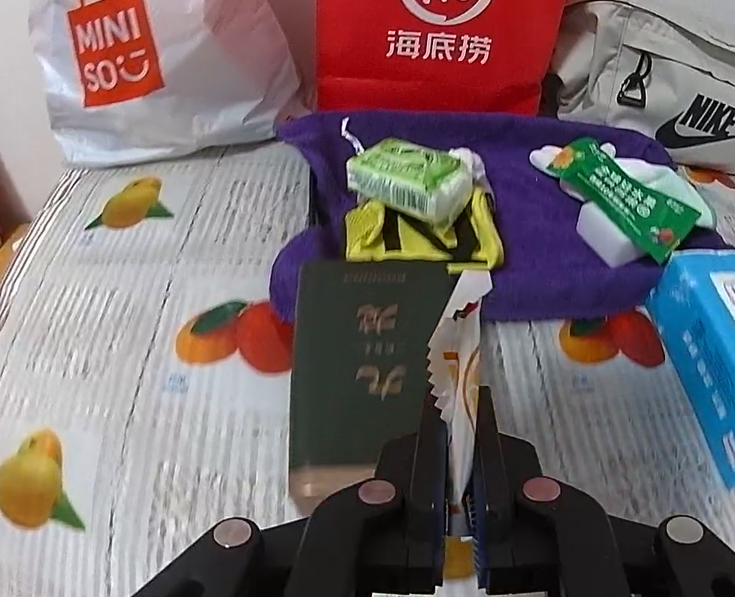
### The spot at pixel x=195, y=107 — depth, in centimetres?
34.9 cm

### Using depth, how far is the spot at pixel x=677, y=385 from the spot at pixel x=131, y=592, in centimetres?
35.3 cm

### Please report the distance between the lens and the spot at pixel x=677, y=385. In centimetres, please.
25.7 cm

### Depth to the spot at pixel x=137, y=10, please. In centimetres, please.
26.2 cm

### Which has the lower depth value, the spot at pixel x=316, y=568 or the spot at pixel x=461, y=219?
the spot at pixel x=316, y=568

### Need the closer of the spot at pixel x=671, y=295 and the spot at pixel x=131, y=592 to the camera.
the spot at pixel x=131, y=592

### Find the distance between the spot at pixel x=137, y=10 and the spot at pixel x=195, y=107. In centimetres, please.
10.3 cm

